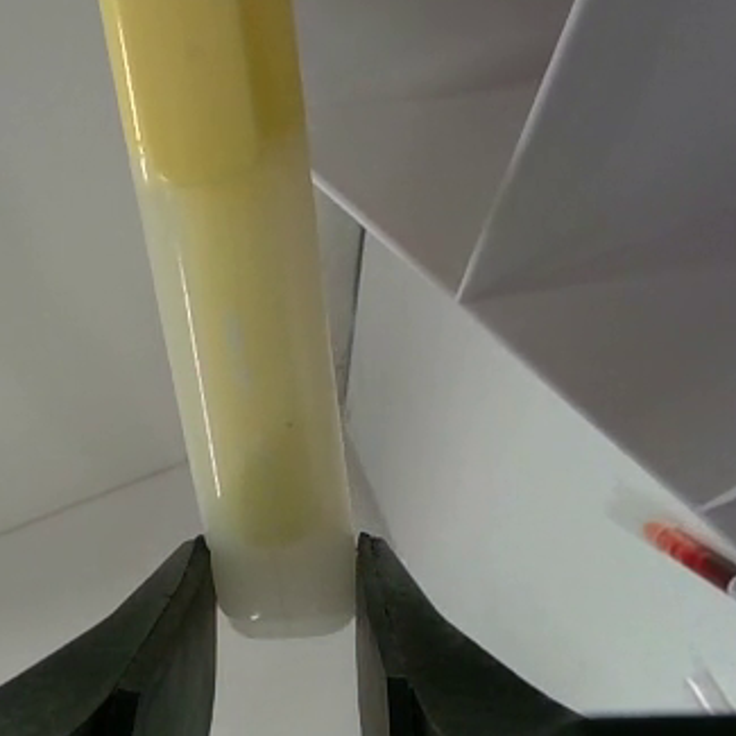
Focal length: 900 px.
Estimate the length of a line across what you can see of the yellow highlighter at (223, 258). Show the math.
True span ≈ 2.3 cm
Edges: (152, 266), (316, 248)
Span in pixels = √((316 - 152)² + (266 - 248)²) = 165 px
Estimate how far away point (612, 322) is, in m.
0.159
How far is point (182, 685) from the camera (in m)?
0.101
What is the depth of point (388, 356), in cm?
73.5
